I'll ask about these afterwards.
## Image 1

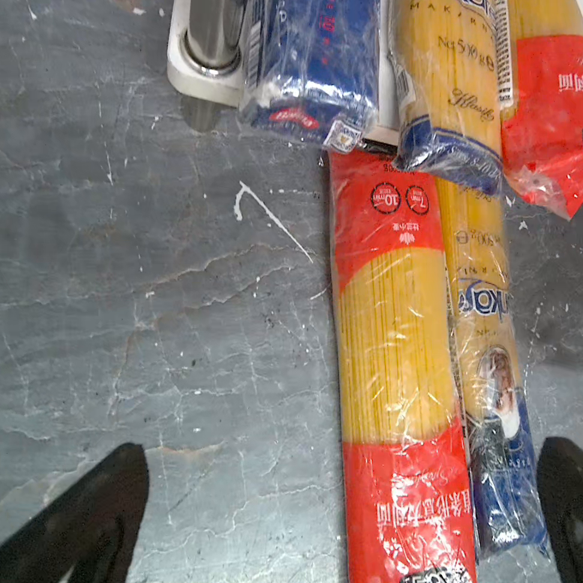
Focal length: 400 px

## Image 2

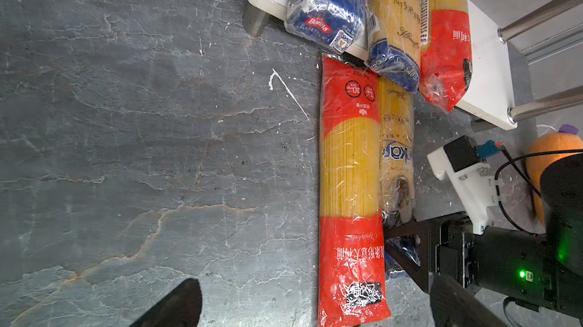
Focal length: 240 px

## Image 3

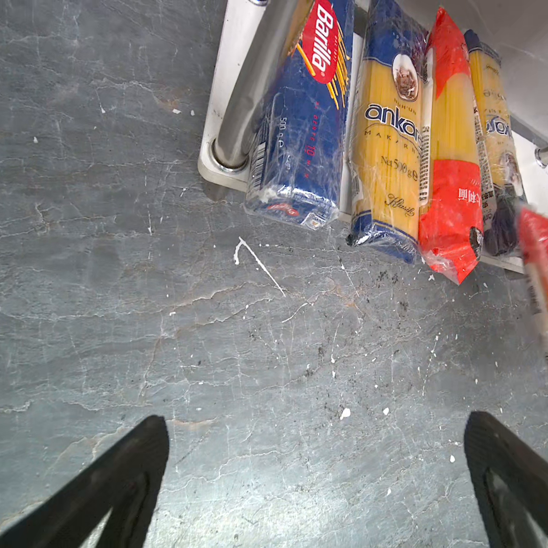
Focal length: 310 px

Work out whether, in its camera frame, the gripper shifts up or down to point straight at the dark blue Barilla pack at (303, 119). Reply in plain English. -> It's up.
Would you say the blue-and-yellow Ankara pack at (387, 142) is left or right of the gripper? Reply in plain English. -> Right, I think.
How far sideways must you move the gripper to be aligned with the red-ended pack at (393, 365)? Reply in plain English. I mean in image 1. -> Close to 33 mm right.
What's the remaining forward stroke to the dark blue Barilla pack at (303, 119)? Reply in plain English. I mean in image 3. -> 176 mm from the fingertips.
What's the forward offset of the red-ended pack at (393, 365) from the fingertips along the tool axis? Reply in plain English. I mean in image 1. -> Close to 129 mm.
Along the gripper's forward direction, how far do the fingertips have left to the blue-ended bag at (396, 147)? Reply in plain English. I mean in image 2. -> Around 222 mm to go.
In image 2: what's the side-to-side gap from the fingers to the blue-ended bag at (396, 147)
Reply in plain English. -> Estimate: 107 mm right.
